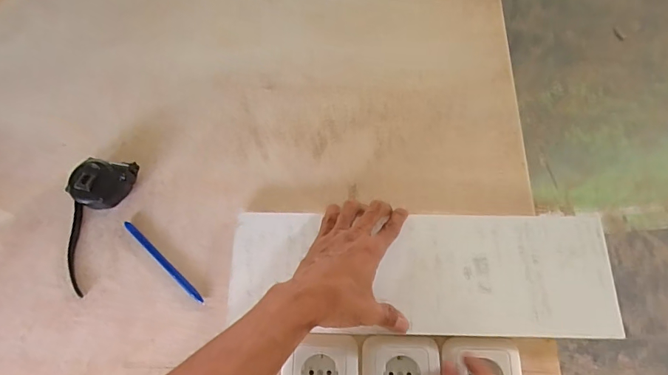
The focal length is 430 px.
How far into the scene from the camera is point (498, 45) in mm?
582

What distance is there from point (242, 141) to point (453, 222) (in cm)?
27.6

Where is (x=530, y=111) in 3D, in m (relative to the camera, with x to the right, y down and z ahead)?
(0.679, -0.264, 1.478)

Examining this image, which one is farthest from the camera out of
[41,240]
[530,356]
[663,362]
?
[663,362]

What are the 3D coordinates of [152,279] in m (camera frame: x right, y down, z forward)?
(-0.205, 0.104, 0.485)

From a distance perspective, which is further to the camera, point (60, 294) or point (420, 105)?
point (420, 105)

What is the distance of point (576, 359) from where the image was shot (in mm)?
1173

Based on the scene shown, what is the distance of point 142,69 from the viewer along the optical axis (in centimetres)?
58.5

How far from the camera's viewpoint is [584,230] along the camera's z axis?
0.48 metres

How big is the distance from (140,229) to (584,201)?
4.394 ft

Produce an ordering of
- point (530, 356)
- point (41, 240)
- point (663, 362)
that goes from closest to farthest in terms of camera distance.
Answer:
point (530, 356) → point (41, 240) → point (663, 362)

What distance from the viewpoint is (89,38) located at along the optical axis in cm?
59.3

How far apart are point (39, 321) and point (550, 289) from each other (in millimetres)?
552

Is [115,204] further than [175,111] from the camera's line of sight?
No

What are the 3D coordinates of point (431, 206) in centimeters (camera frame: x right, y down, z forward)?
(11.7, 2.3, 51.7)

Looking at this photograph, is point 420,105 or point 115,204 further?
point 420,105

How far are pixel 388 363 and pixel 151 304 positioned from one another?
0.27 m

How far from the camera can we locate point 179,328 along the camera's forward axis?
468 millimetres

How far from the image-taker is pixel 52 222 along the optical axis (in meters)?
0.51

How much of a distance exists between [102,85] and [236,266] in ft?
1.03

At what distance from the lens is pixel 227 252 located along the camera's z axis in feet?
1.61

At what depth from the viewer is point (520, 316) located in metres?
0.45

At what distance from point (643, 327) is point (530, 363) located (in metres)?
1.00
